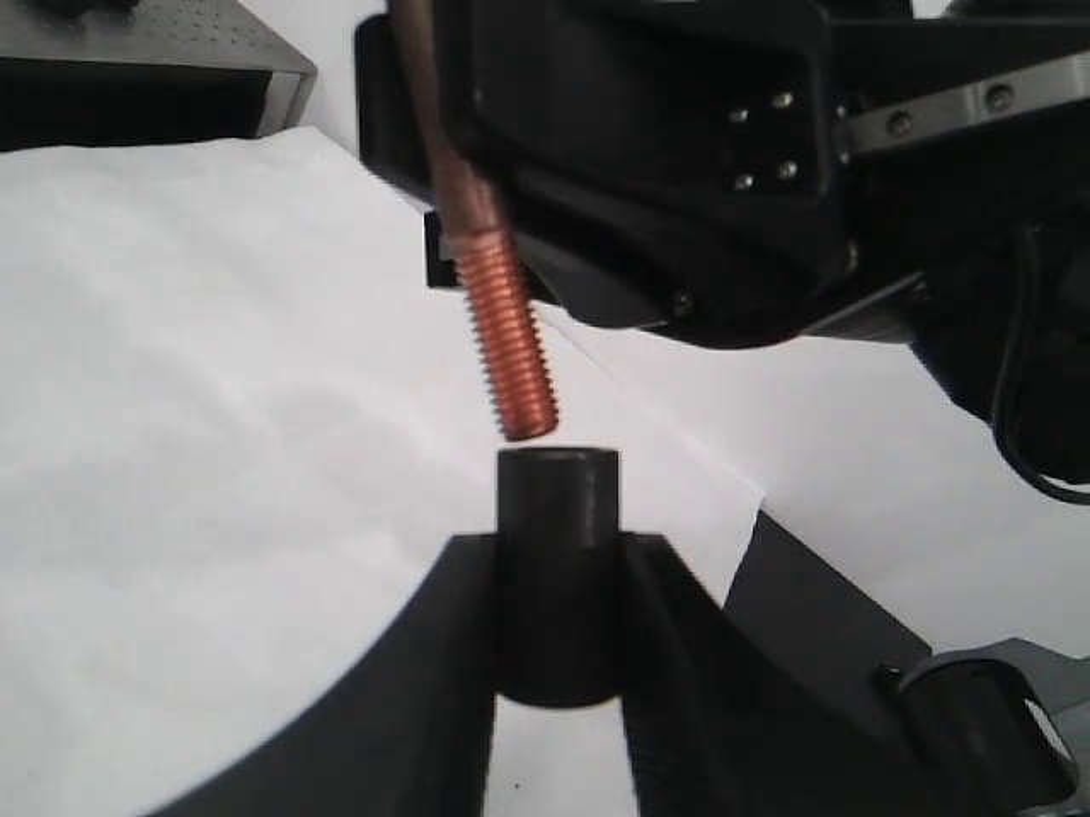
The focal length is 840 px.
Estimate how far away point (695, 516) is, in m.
0.67
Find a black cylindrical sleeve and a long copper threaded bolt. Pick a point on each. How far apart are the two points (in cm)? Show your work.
Black cylindrical sleeve: pixel (556, 502), depth ≈ 10.9 cm
Long copper threaded bolt: pixel (506, 339), depth ≈ 11.9 cm
Gap across the image ≈ 2.3 cm
Depth gap = 11.9 − 10.9 = 1.0 cm
Total distance = √(gap across the image² + depth gap²) = √(2.3² + 1.0²) = 2.5 cm
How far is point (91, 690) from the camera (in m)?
0.34
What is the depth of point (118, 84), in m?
0.63
